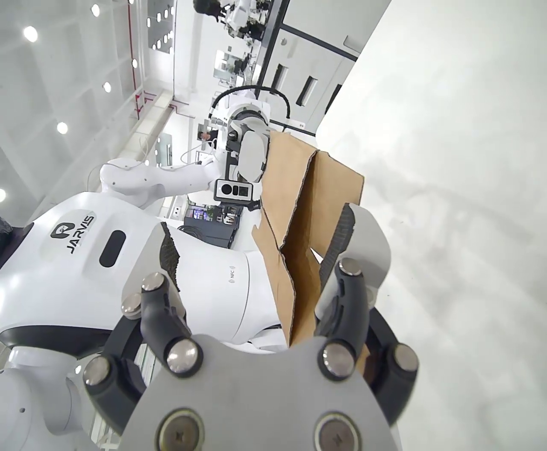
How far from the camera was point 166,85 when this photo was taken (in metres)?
5.904

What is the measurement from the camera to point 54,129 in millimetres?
3721

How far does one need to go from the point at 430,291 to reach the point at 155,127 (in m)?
7.066

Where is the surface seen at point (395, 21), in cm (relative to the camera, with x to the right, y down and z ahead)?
(29.2, -44.6, 40.7)

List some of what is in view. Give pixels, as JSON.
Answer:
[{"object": "carton", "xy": [299, 192]}]

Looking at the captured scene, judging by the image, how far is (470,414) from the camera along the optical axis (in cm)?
18.8

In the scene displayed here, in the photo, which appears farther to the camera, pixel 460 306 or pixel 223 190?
pixel 223 190

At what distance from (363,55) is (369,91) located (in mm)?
133

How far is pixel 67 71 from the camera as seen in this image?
3639 millimetres

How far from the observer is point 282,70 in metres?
0.762

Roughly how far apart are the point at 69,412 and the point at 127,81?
7.186 metres

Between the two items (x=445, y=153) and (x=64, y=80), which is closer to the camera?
(x=445, y=153)

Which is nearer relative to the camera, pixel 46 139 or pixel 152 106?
pixel 46 139

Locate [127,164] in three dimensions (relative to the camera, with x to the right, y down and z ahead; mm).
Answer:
(-340, -143, 497)

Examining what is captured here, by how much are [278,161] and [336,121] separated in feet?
1.598

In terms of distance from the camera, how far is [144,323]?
0.069 meters

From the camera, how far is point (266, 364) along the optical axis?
0.182 feet

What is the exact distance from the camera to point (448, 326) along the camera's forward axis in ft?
0.768
